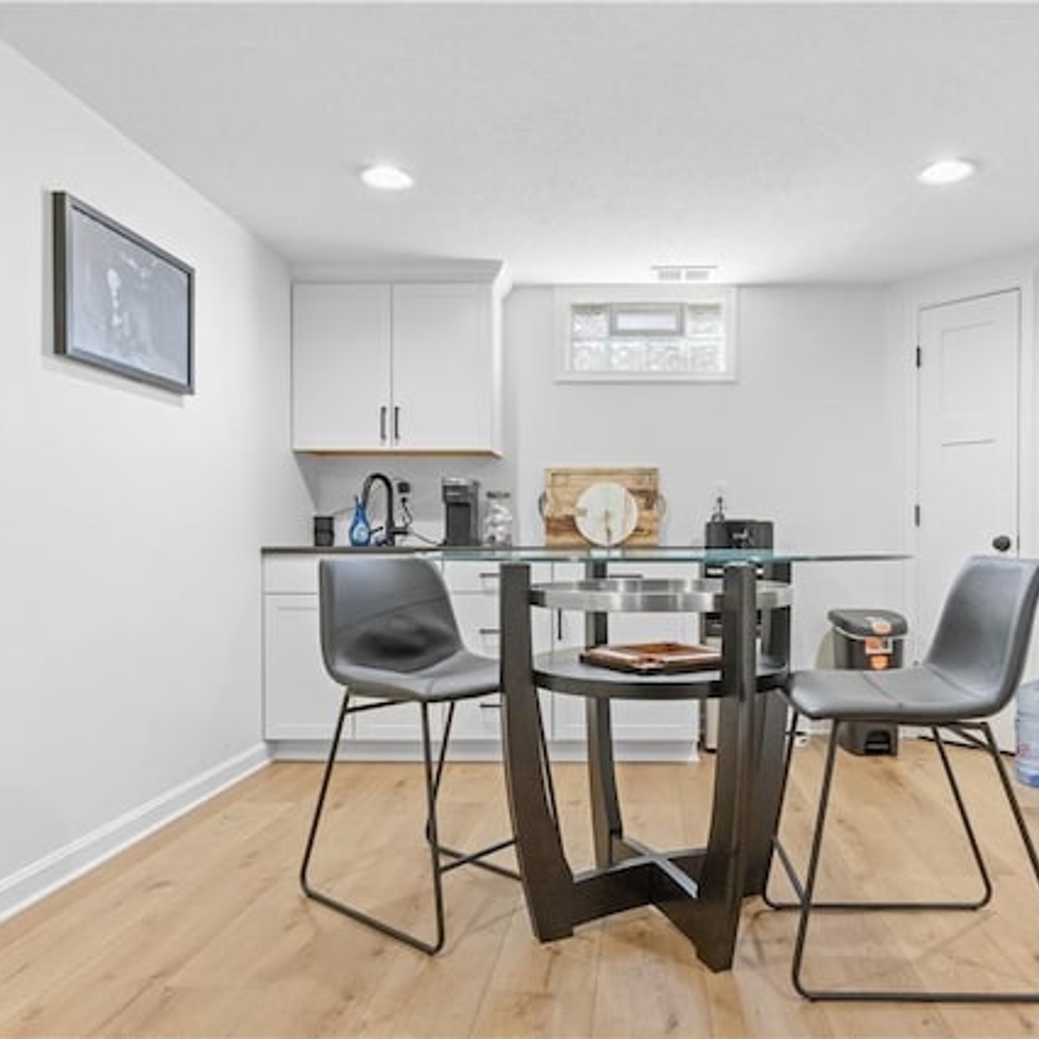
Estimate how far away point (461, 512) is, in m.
4.01
